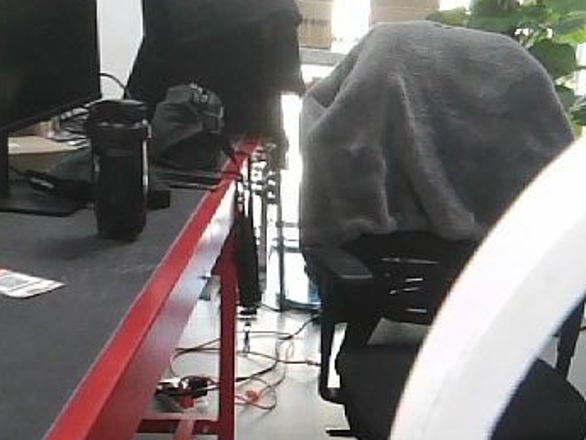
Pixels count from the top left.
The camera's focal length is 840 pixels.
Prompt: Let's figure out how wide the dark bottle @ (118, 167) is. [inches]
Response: 2.9in

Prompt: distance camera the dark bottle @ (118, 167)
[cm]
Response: 123.1cm

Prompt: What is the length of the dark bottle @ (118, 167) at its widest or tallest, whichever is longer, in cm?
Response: 20.9cm

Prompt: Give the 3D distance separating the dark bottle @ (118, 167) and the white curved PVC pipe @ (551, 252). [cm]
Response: 124.0cm

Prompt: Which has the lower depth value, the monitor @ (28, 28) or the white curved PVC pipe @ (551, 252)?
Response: The white curved PVC pipe

